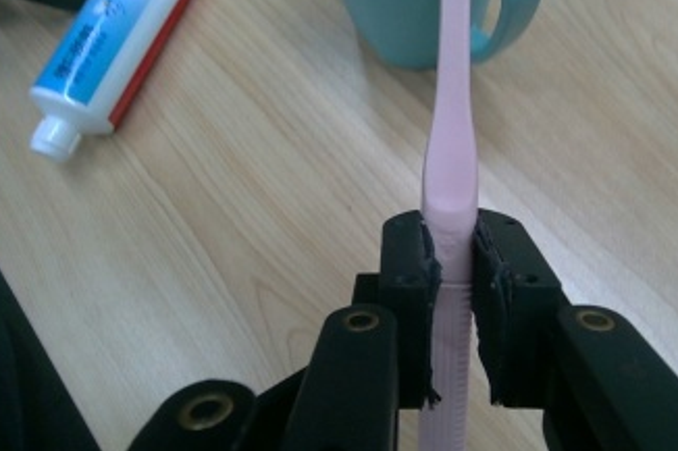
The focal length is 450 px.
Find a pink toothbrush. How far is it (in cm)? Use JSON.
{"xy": [452, 109], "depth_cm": 10.3}
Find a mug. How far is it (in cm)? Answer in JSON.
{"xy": [427, 15], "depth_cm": 19.3}
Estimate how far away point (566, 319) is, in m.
0.073
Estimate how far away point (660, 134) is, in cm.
21.8
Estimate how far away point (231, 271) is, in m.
0.219
